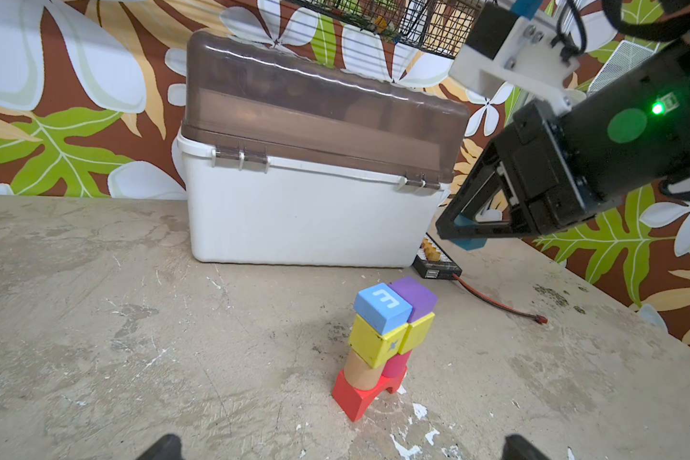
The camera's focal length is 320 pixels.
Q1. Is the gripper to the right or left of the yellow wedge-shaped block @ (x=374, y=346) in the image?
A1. Left.

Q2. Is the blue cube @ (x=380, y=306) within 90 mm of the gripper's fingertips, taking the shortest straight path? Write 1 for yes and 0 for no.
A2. 0

